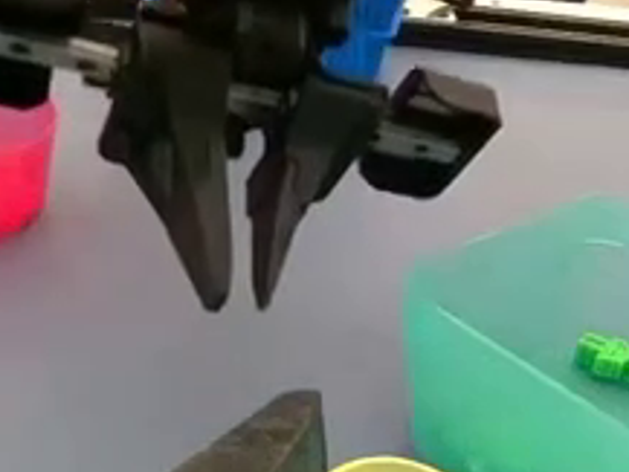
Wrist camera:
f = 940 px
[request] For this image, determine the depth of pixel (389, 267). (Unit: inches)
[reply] 17in
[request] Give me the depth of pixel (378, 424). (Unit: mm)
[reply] 332mm
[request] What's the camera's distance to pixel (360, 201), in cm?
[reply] 49cm
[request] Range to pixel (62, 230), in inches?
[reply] 17in
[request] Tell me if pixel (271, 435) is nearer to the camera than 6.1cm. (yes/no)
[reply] no
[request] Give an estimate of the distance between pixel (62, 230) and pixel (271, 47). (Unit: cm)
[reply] 17cm
